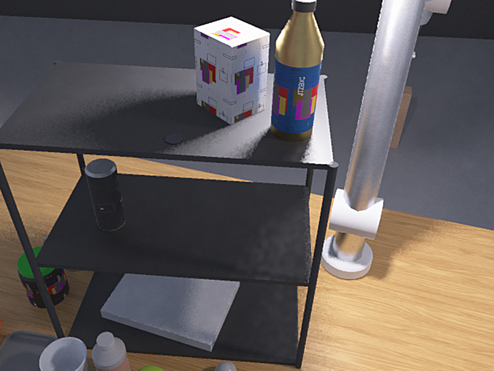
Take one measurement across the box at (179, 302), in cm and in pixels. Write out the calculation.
Physical size ≈ 25.6 cm
Opposite edges: (119, 283), (225, 317)
Apparent size = √((225 - 119)² + (317 - 283)²) = 111 px
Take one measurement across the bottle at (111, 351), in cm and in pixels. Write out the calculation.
Physical size ≈ 6.0 cm
Opposite edges: (92, 351), (126, 351)
Apparent size = 126 - 92 = 34 px
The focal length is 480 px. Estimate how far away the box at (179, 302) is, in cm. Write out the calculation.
Depth = focal length · physical size / apparent size = 480 · 25.6 / 111 = 110.7 cm
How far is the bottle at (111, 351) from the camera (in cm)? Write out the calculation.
Depth = focal length · physical size / apparent size = 480 · 6.0 / 34 = 84.7 cm
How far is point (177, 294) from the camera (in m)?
1.06
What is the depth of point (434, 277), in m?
1.17
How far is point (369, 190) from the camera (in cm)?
102.9
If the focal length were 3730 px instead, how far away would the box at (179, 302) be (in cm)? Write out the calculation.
Depth = focal length · physical size / apparent size = 3730 · 25.6 / 111 = 860.3 cm
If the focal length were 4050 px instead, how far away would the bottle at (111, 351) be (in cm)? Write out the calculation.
Depth = focal length · physical size / apparent size = 4050 · 6.0 / 34 = 714.7 cm
